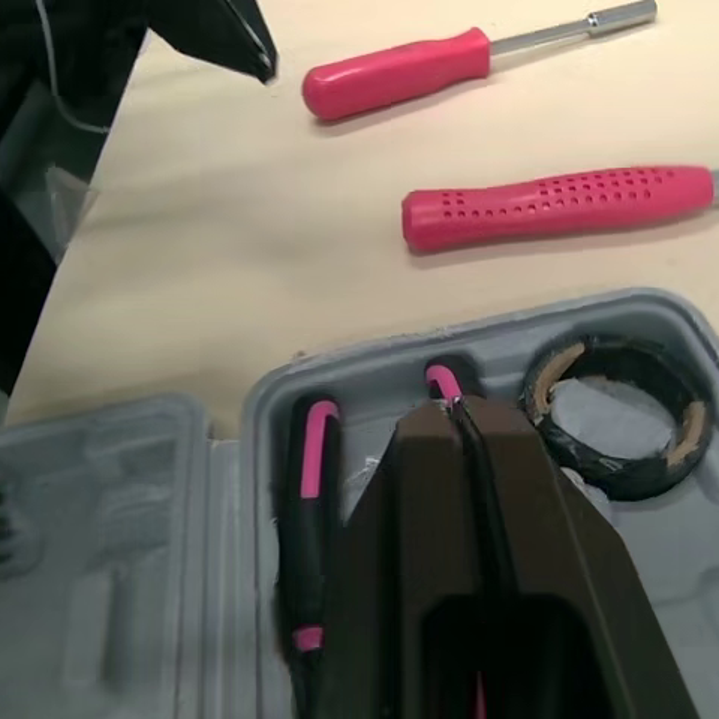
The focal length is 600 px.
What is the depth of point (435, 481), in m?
0.068
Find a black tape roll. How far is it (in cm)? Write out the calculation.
Location: (635, 363)
Endpoints: (539, 356), (695, 463)
Size in the image = √((695 - 539)² + (463 - 356)²) = 189 px
Real size ≈ 4.6 cm
Distance = focal length × real size / size in the image = 600 × 4.6 / 189 = 14.6 cm
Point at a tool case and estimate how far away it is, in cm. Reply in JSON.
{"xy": [129, 602], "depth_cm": 14.0}
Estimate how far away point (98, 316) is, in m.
0.226
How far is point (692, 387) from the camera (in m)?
0.152
